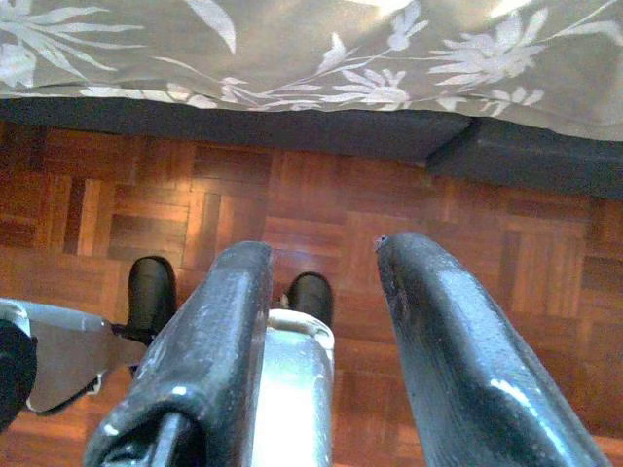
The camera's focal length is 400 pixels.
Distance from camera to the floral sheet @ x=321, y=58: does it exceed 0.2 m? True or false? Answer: true
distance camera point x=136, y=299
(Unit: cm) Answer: approx. 64.5 cm
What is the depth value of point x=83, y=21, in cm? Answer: approx. 28.0 cm
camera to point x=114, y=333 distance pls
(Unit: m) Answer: approx. 0.513 m
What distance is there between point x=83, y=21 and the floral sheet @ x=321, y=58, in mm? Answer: approx. 175 mm
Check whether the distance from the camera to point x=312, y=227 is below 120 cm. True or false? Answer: true
